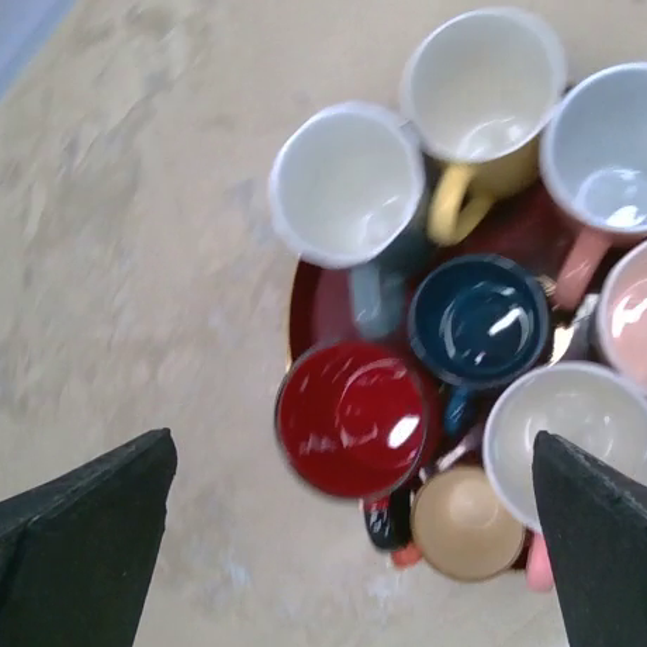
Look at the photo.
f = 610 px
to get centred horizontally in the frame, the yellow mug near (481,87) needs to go left.
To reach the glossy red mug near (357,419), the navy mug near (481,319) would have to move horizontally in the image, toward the left.
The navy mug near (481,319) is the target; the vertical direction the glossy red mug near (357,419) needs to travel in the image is up.
